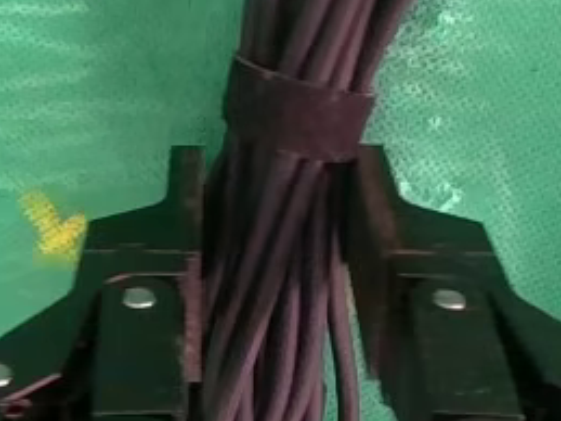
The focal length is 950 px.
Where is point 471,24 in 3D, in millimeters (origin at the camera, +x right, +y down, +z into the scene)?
(33, -32, 165)

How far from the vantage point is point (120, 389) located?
10.4cm

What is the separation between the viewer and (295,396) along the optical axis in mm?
165

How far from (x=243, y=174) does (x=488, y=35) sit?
51 millimetres

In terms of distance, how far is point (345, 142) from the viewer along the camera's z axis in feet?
0.493

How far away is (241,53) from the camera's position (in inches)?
5.92

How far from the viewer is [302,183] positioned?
0.151 meters

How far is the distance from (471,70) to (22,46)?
8.0 centimetres

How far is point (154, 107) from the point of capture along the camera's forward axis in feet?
0.554

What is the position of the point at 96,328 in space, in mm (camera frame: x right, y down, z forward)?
(-23, 15, 119)

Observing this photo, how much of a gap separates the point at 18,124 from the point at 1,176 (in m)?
0.011

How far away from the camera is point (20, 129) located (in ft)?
0.556

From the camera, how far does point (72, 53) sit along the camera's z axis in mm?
165

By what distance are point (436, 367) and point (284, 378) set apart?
0.058 meters

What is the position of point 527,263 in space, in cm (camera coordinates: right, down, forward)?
(4.6, 1.0, 18.2)

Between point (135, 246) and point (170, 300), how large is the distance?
0.015 meters

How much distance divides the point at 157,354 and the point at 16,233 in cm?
7.7

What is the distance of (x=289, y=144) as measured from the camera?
0.147m
